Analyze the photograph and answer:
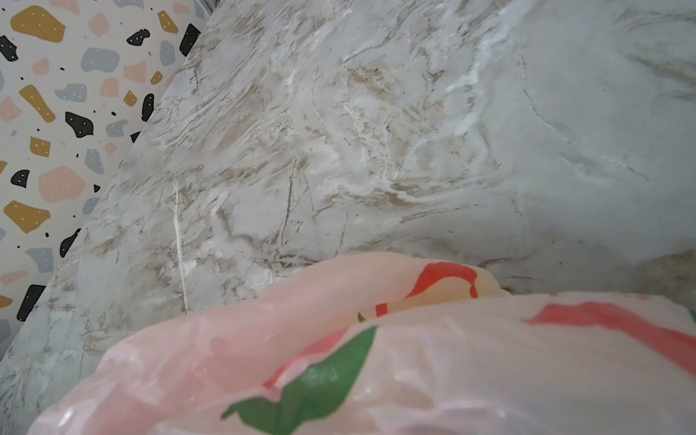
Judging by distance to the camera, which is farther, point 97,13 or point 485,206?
point 97,13

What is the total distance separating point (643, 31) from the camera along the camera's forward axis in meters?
0.282

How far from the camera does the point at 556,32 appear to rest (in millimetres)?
307

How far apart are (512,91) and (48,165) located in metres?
0.593

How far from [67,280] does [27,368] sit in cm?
10.9

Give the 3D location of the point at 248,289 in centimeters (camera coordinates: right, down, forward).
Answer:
(-9.0, 6.0, 29.3)

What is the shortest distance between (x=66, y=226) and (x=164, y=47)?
0.329 m

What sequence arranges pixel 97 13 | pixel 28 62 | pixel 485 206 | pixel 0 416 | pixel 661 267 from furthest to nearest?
pixel 97 13
pixel 28 62
pixel 0 416
pixel 485 206
pixel 661 267

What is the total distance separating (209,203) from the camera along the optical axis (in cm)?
36.6

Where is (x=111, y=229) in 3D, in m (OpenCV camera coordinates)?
(-0.320, 0.014, 0.421)

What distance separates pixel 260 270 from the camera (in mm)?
298

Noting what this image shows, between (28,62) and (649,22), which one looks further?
(28,62)

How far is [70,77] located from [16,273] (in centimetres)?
28.6

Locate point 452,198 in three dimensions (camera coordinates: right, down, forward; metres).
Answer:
(0.073, -0.012, 0.270)

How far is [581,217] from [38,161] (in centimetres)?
63.5

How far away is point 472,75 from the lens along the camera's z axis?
0.317 metres

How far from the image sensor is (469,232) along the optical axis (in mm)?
254

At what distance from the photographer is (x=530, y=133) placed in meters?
0.274

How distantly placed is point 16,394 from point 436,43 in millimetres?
589

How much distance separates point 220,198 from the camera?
36.2 centimetres

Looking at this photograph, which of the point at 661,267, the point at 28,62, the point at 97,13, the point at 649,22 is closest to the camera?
the point at 661,267

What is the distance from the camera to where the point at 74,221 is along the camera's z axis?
1.624ft

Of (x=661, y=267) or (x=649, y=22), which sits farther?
(x=649, y=22)
